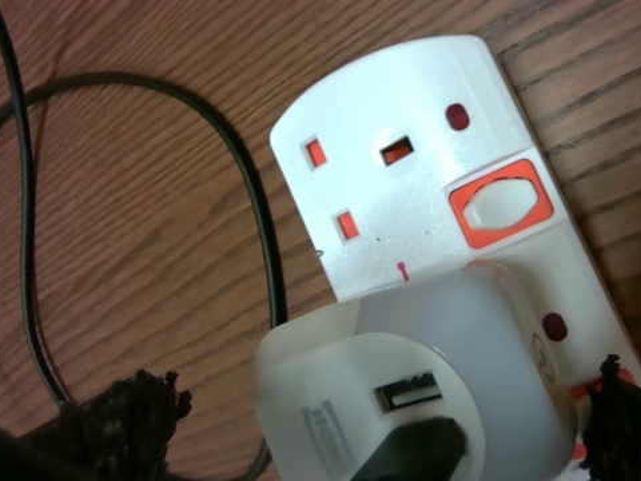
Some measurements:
* **Cam-frame gripper up/down to face the white adapter located at (421, 182):** up
* **depth to the white adapter located at (421, 182):** 10.9cm
* **the white adapter located at (421, 182) left/right from fingers:** right 0.9cm
